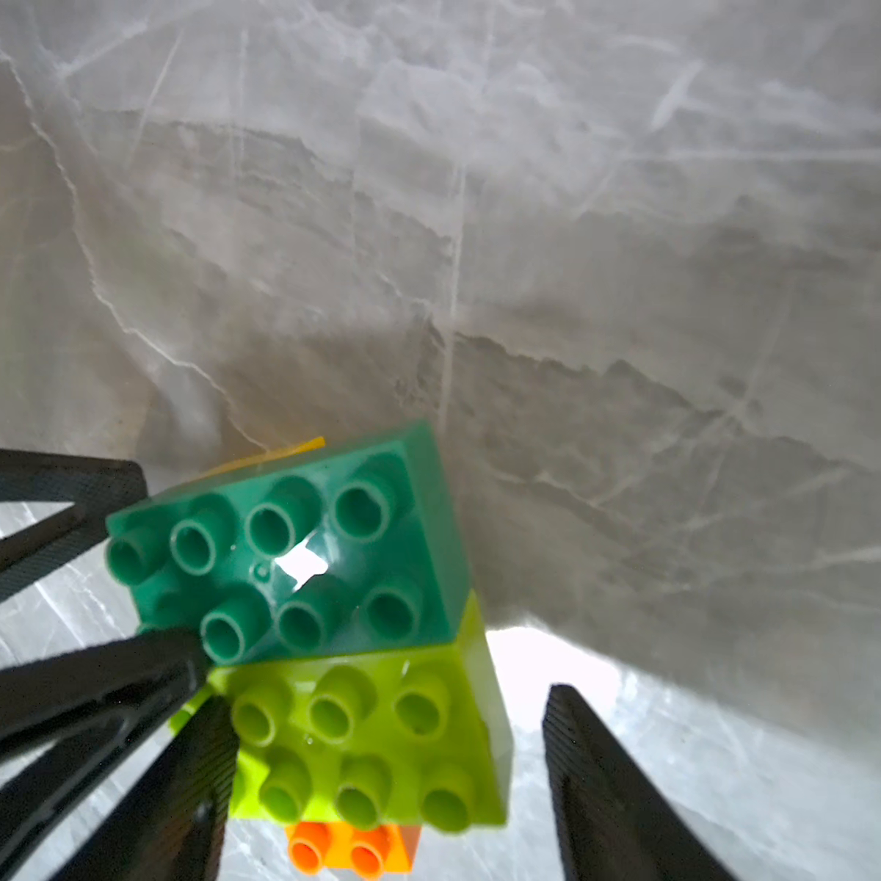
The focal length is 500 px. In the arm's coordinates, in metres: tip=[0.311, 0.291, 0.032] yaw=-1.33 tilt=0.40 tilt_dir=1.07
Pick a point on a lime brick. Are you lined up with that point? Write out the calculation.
Lime brick: pixel (363, 740)
Spot straight below the gripper: (380, 720)
Gap right in the image ≈ 0.000 m
Gap up in the image ≈ 0.003 m
Image right, in the arm's axes = (cos(yaw), sin(yaw)) = (cos(-1.33), sin(-1.33)) = (0.238, -0.971)
Image up, in the arm's axes = (-sin(yaw), cos(yaw)) = (0.971, 0.238)
Move = gap right × image right + gap up × image up = 0.000 × (0.238, -0.971) + 0.003 × (0.971, 0.238) = (0.003, 0.001) m
Goal = tip + move = (0.311, 0.291) + (0.003, 0.001) = (0.314, 0.292) m
Distance to move = √(0.003² + 0.001²) = 0.003 m
Lined up (within 0.02 m)? 0.003 < 0.02, so yes
